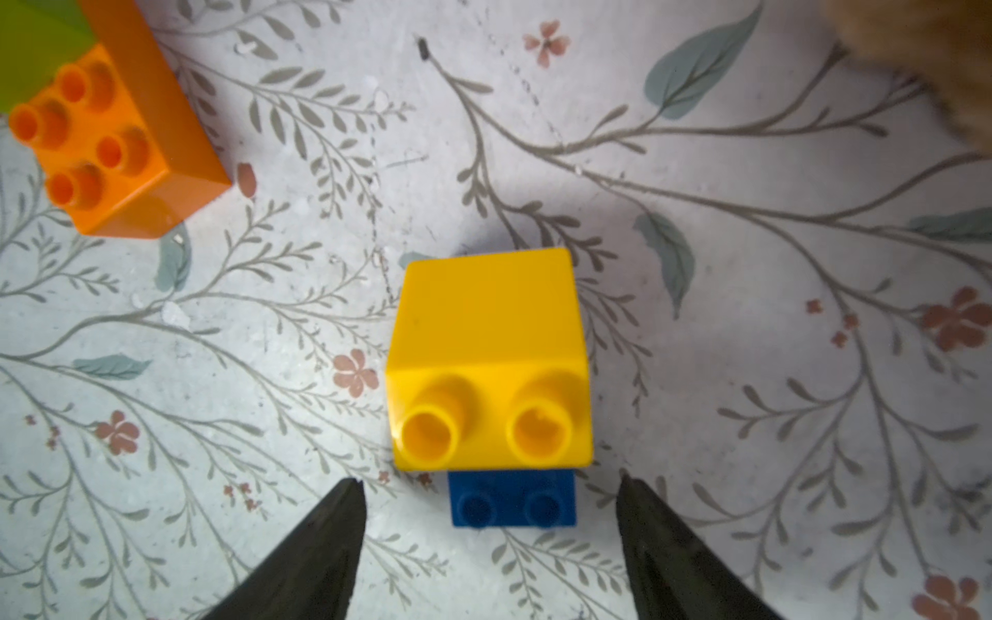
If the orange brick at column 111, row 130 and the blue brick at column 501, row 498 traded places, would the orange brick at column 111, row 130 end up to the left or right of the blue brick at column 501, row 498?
right
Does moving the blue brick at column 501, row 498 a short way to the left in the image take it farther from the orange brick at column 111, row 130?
no
